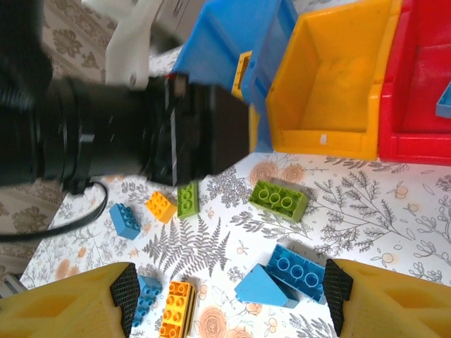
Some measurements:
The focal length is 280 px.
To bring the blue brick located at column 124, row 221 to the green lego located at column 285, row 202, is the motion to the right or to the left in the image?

right

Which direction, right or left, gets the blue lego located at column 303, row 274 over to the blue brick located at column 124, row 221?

left

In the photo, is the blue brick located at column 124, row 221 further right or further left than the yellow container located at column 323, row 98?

left

